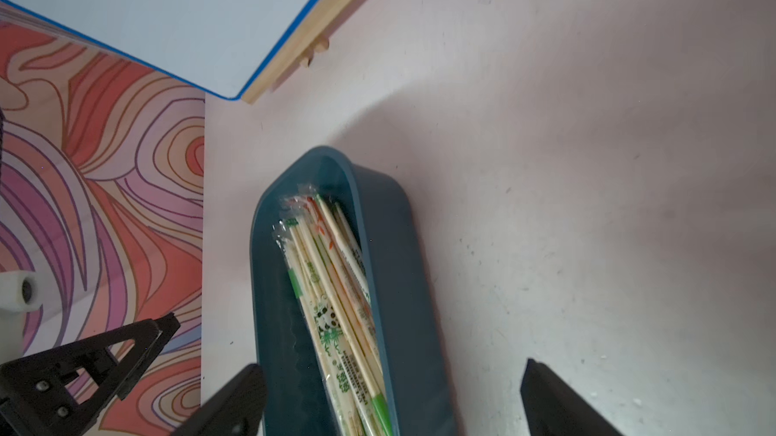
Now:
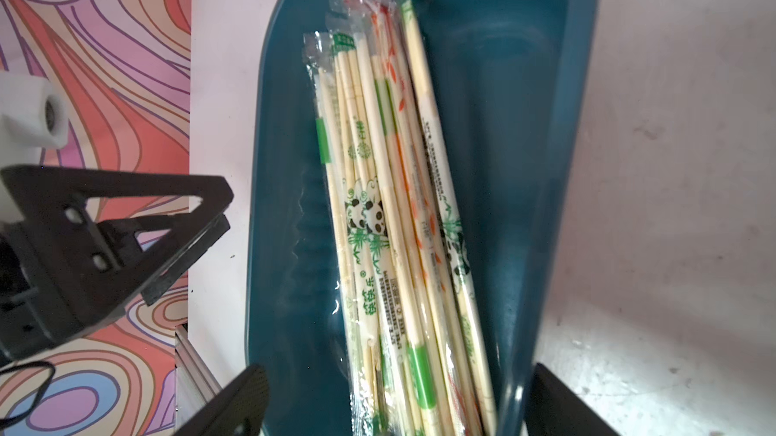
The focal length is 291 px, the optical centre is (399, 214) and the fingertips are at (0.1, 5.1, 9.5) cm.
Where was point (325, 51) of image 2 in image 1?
[286, 229]
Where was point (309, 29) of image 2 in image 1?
[275, 221]
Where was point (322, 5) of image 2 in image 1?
[277, 208]
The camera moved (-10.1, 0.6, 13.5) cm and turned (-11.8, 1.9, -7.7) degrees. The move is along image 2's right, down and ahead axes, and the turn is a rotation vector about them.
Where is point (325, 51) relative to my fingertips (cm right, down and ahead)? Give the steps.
In image 1: (286, 229)
Lens distortion: small, but non-square pixels can throw off triangulation
Estimated depth ≈ 17.2 cm
Right of the camera ≈ -4.4 cm
Down from the camera ≈ -9.0 cm
Offset = (right, down, depth) - fingertips = (-4.4, -9.0, 17.2) - (0.1, 5.1, 9.5) = (-4.5, -14.1, 7.7) cm
Between the fingers? no
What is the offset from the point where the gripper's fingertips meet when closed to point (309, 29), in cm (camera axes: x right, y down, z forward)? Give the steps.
In image 1: (275, 221)
Lens distortion: small, but non-square pixels can throw off triangulation
Estimated depth ≈ 16.6 cm
Right of the camera ≈ -5.1 cm
Down from the camera ≈ -9.9 cm
Offset = (right, down, depth) - fingertips = (-5.1, -9.9, 16.6) - (0.1, 5.1, 9.5) = (-5.2, -15.0, 7.1) cm
Between the fingers? no
